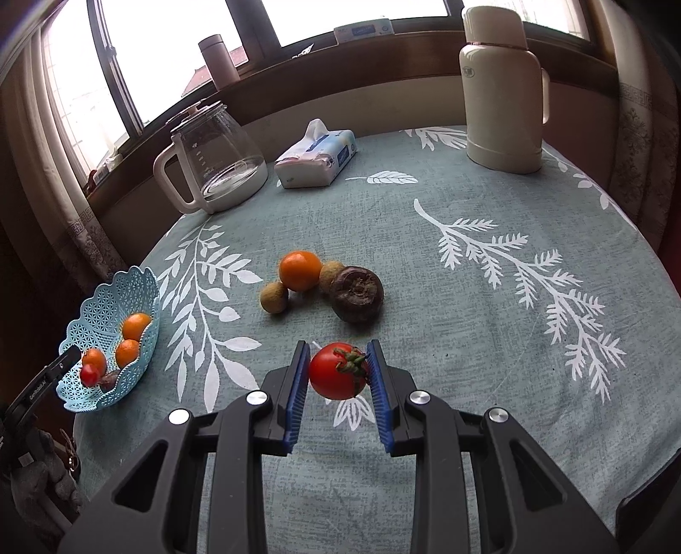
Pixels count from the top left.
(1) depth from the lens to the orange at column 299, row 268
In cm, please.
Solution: approximately 22.3 centimetres
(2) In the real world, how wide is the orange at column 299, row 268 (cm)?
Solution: approximately 3.6 centimetres
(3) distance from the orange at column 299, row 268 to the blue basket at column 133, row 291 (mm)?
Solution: approximately 271 millimetres
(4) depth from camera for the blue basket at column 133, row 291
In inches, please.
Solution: approximately 11.5 inches
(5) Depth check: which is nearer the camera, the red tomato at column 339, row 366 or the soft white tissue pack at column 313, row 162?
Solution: the red tomato
